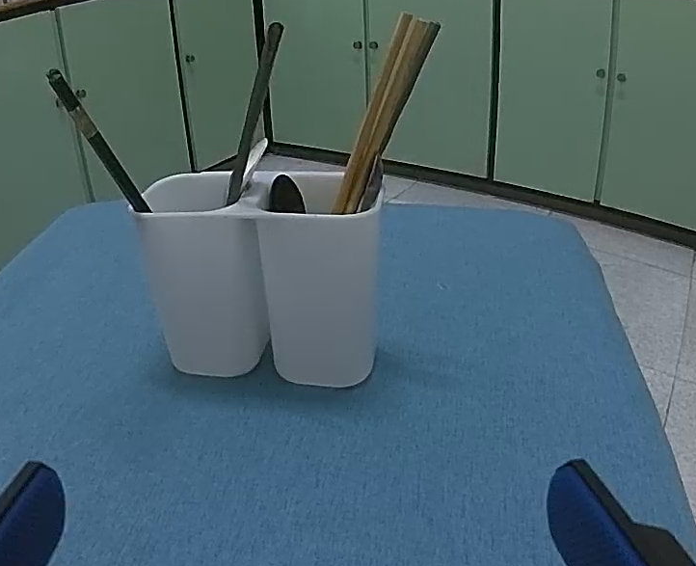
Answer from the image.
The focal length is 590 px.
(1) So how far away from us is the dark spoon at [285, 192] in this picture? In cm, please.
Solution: 37.4 centimeters
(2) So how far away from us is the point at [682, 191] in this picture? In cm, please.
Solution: 154.6 centimeters
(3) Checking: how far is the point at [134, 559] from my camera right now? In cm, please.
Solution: 26.5 centimeters
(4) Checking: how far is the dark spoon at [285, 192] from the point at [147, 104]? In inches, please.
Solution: 62.8 inches
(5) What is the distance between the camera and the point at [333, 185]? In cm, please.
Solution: 37.9 centimeters
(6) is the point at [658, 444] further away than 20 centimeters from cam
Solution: yes
